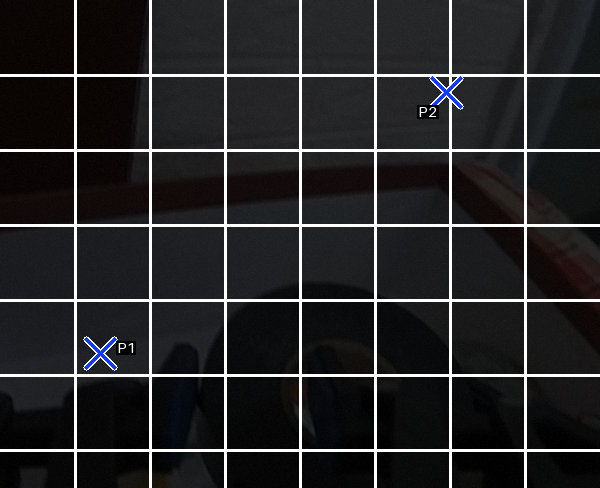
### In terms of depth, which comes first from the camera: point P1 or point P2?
point P1

